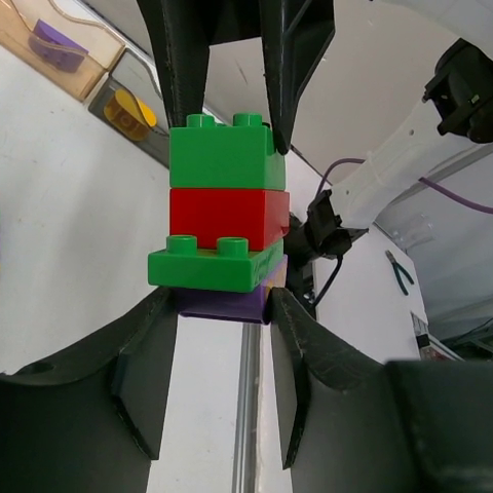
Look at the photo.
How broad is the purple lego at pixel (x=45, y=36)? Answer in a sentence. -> Width-wise, the purple lego at pixel (x=45, y=36) comes in at 1.5 inches.
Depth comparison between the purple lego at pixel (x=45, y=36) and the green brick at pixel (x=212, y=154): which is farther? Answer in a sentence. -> Ranking the purple lego at pixel (x=45, y=36) and the green brick at pixel (x=212, y=154) by depth, the farther comes out as the purple lego.
